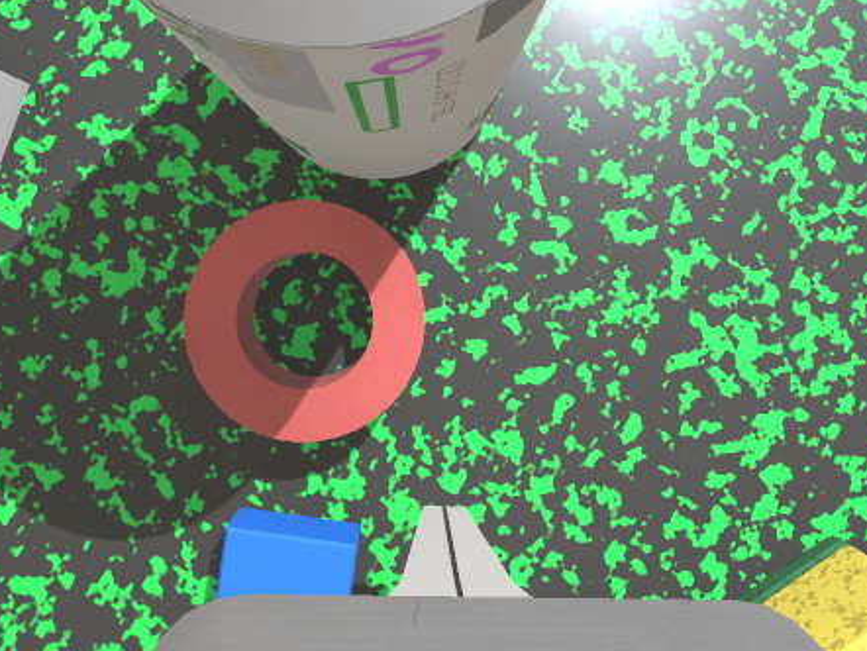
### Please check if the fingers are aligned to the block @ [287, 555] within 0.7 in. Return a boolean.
false

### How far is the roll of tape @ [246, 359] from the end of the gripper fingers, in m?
about 0.06 m

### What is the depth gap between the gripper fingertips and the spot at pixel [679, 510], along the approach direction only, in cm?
about 4 cm

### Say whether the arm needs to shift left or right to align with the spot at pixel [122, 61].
left

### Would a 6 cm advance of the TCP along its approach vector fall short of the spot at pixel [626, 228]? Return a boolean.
false

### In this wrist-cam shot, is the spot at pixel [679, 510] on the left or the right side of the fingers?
right

